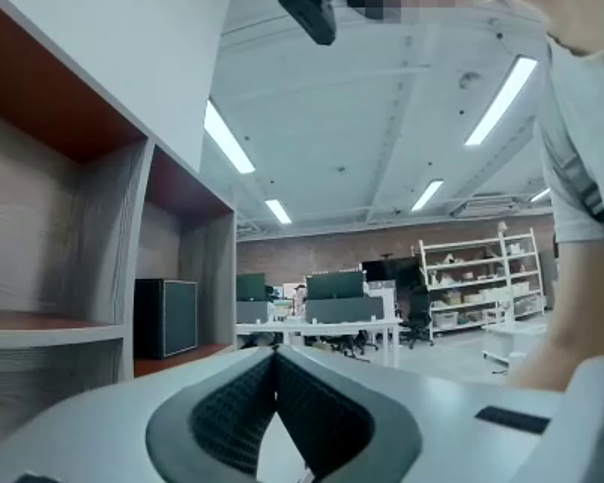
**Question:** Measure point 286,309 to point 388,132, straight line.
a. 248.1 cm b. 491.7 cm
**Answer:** a

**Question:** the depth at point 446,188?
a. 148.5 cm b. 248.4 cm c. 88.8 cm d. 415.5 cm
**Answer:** d

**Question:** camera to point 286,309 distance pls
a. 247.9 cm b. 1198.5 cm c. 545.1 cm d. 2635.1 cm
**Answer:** a

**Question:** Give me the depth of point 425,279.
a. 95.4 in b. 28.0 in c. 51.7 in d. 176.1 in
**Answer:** d

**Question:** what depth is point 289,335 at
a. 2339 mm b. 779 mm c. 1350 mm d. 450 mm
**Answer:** a

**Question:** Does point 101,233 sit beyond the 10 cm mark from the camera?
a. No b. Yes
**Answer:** b

